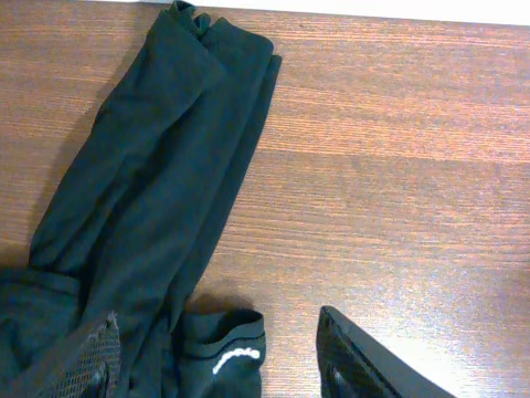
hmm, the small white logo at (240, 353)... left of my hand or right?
Right
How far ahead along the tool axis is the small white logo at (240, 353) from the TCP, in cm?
15.6 cm
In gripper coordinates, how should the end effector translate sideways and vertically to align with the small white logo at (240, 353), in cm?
Right: 1.8 cm and down: 19.2 cm
